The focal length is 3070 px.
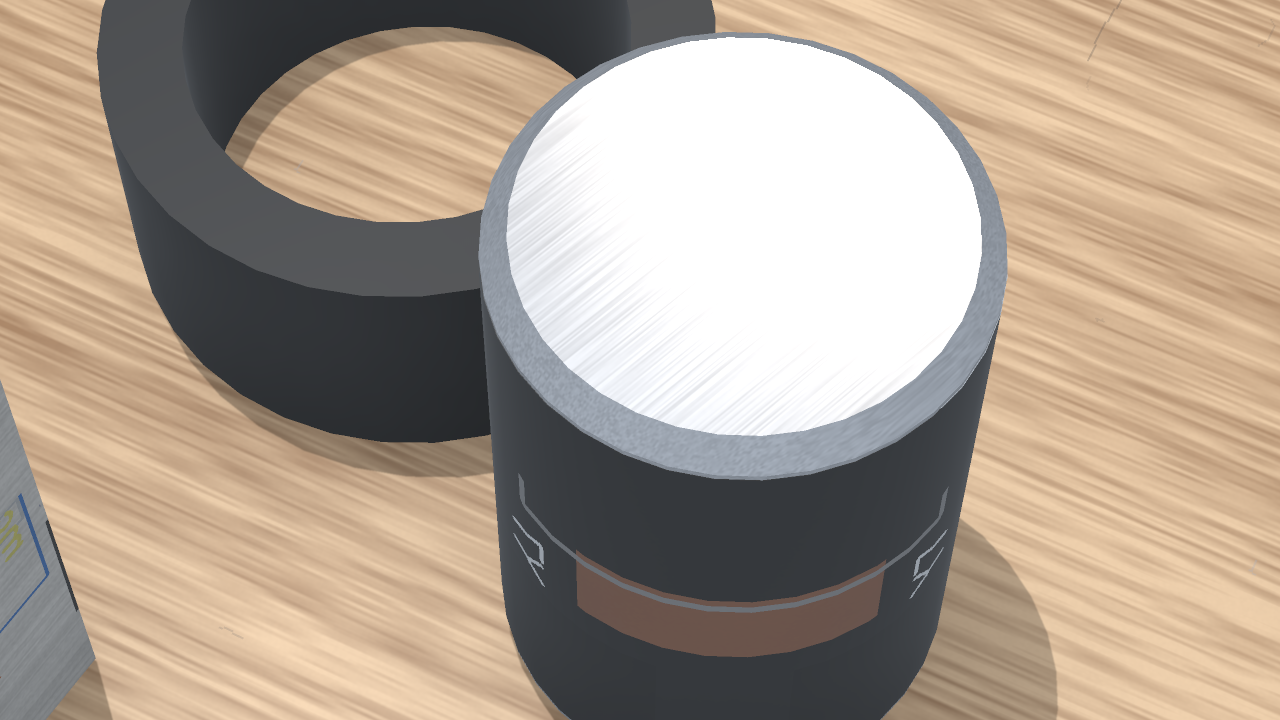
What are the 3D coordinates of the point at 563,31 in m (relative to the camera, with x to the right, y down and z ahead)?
(-0.014, -0.060, 0.565)

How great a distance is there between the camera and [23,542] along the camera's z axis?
0.47 metres

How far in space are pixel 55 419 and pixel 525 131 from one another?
137 mm

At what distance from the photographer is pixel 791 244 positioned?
0.42 metres

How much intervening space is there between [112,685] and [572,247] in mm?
136

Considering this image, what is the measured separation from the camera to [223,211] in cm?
50.1

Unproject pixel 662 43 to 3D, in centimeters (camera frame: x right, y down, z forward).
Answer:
(0.3, -4.6, 44.5)

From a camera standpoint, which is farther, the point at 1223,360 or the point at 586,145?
the point at 1223,360

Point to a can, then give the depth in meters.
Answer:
(734, 379), 0.413 meters

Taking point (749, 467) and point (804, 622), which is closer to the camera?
point (749, 467)

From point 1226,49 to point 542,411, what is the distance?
211 millimetres

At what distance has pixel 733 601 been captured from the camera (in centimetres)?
44.2

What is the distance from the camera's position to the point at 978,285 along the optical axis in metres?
0.42

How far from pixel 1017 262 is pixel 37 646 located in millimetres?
187

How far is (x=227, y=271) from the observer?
0.50 m

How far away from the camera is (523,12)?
56.9 centimetres

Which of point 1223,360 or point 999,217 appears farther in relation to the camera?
point 1223,360

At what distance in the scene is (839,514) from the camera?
424 mm
